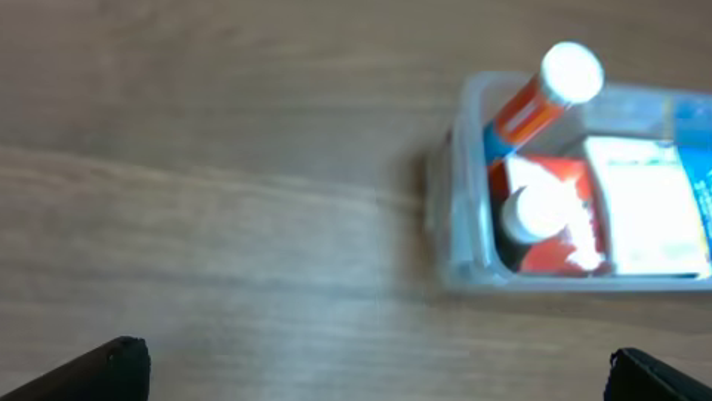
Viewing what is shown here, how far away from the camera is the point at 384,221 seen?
1.160 ft

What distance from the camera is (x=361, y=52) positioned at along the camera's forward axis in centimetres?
39.1

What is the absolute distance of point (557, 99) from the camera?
0.248 m

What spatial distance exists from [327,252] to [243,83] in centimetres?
14.1

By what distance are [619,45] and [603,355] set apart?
29.7 cm

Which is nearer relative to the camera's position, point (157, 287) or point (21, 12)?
point (157, 287)

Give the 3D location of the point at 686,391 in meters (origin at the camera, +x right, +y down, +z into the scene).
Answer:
(0.051, 0.030, 0.072)

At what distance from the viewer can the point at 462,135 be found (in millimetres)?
281

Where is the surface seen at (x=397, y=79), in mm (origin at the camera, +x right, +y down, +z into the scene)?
(34, -99, 391)

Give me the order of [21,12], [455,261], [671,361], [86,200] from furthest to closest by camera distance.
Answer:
[671,361], [21,12], [86,200], [455,261]

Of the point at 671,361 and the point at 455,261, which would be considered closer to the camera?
the point at 455,261

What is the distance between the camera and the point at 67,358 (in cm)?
28.8

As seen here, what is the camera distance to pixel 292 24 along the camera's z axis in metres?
0.384

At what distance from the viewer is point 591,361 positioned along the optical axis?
1.172 ft

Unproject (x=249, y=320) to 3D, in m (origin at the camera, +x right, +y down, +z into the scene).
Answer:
(-0.069, 0.078, 0.315)

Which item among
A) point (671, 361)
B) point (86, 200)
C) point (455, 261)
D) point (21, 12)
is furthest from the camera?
point (671, 361)

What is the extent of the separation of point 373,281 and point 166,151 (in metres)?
0.169

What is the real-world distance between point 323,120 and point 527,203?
175mm

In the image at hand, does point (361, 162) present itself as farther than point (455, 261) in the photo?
Yes

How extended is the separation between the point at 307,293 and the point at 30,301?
0.540 ft

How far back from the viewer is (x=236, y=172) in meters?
0.341

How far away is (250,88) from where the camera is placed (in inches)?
14.22

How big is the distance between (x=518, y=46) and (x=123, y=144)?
1.102ft
